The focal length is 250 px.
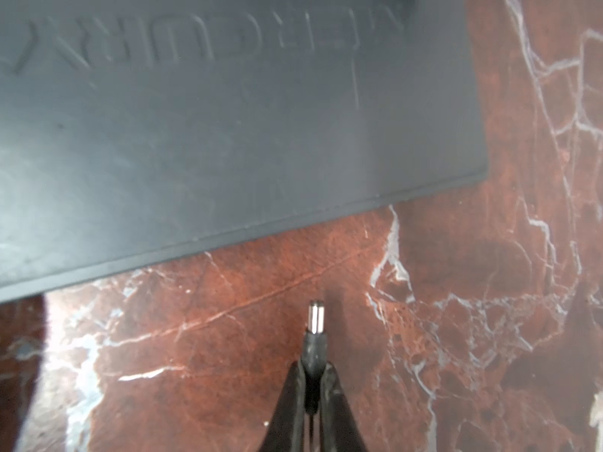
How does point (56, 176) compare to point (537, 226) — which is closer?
point (56, 176)

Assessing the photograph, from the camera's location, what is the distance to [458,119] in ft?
0.285

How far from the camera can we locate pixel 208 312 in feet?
0.310

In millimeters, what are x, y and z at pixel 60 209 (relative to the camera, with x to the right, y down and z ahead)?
(-59, -4, 64)

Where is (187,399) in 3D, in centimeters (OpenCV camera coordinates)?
(-4.1, 5.9, 9.3)

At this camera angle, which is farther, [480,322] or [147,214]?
[480,322]

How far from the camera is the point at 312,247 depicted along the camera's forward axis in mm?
102

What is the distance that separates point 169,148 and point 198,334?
2.42 inches

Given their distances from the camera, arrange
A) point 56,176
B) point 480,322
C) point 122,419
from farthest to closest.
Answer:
point 480,322 → point 122,419 → point 56,176

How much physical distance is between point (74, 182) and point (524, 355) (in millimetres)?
197

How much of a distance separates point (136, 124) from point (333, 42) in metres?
0.060

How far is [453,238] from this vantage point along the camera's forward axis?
0.117m

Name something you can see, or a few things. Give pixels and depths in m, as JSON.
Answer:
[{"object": "plug", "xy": [315, 323], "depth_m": 0.087}]

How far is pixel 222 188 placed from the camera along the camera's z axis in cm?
7.2

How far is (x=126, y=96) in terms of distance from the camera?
0.067 metres

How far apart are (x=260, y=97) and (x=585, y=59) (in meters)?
0.182

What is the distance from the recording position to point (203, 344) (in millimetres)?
94

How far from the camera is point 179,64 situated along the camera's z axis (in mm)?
70
